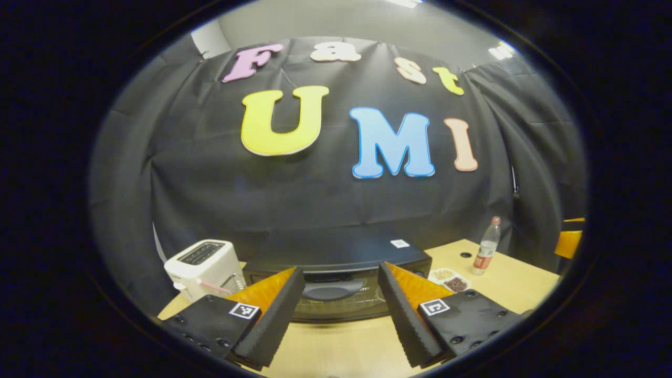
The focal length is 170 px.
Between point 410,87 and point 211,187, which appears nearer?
point 211,187

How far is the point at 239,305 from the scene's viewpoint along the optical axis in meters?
0.062

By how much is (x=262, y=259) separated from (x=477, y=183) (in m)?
1.030

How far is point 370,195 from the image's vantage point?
0.620 metres

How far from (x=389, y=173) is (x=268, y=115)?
54.6cm

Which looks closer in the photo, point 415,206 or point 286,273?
point 286,273

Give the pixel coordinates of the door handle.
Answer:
(331, 290)

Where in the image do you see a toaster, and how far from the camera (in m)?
(205,265), 0.246 m

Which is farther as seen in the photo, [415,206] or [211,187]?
[415,206]

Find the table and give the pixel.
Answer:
(336, 352)

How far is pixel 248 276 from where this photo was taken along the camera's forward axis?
0.223 m

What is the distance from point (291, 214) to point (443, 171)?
69.3 centimetres

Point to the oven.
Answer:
[336,267]

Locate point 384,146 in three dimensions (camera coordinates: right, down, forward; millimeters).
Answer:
(191, -210, 629)

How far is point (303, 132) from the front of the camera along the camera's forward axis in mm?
577

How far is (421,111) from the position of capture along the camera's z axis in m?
0.658

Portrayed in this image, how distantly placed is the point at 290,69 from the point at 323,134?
18.17 inches

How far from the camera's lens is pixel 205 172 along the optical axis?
0.518 metres

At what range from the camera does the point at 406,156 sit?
64.4 centimetres

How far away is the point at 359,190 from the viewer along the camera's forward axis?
0.615 meters

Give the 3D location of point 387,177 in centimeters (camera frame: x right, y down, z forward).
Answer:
(19.8, -6.5, 62.8)
